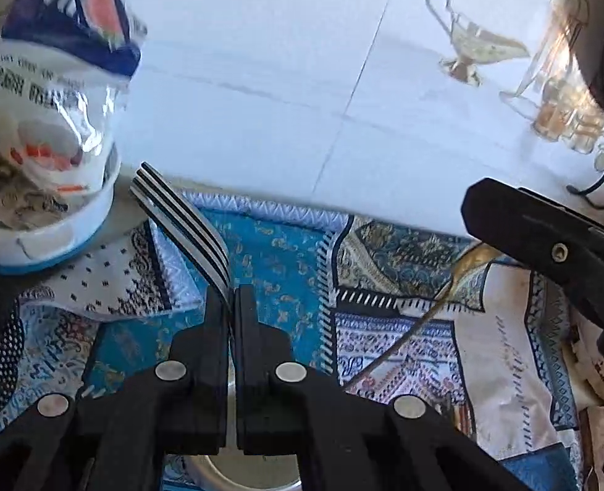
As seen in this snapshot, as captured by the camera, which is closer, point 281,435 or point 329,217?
point 281,435

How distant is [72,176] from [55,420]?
26.1 cm

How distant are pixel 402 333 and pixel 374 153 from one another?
205 millimetres

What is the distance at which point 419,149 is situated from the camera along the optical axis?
390 mm

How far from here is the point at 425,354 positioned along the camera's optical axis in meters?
0.416

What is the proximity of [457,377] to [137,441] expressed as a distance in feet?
1.412

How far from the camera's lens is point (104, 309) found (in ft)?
1.005

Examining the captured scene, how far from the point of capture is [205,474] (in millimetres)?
188

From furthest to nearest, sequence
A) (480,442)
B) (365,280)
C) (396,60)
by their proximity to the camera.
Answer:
(365,280) → (480,442) → (396,60)

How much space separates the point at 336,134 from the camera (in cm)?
37.6

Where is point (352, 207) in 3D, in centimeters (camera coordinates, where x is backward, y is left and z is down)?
(-44.7, -6.1, -4.4)

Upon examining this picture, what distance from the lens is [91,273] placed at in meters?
0.323

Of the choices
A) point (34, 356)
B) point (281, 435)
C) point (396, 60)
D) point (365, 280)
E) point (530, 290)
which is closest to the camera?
point (281, 435)

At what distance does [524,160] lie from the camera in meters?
0.400

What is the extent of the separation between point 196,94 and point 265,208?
146 millimetres

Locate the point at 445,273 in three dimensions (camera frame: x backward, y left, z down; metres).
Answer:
(-0.506, -0.202, 0.042)

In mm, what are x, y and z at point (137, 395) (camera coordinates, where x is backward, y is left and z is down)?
(-68, 32, 32)

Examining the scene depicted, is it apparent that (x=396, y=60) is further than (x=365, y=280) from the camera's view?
No

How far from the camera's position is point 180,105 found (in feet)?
1.130

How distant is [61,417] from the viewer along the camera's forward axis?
0.058 meters

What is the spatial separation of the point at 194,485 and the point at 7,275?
23.2cm

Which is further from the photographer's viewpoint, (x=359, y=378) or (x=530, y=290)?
(x=530, y=290)
